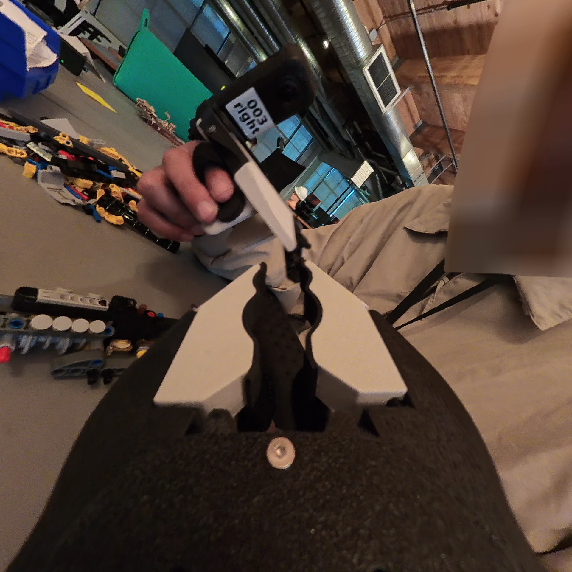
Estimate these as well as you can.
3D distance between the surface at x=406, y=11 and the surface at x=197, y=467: 4.78 meters.
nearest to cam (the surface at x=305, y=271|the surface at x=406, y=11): The surface at x=305, y=271.
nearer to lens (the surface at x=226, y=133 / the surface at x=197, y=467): The surface at x=197, y=467.
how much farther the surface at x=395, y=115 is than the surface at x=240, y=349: 3.63 meters.
